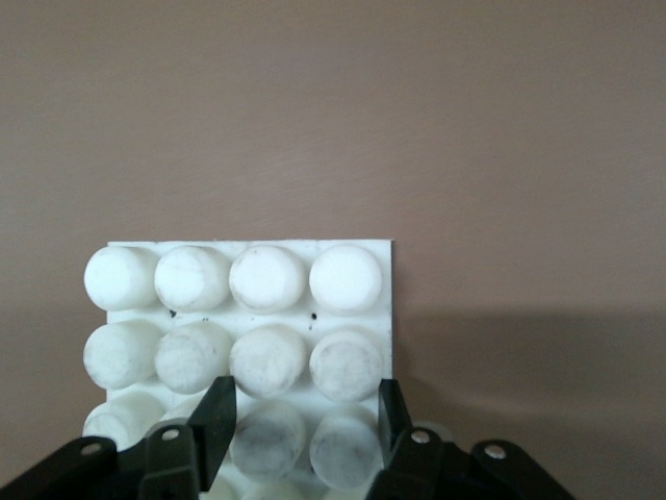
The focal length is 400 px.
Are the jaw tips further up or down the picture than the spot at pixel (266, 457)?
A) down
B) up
B

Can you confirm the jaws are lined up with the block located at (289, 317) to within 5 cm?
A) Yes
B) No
A

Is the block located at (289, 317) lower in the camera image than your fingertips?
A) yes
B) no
B

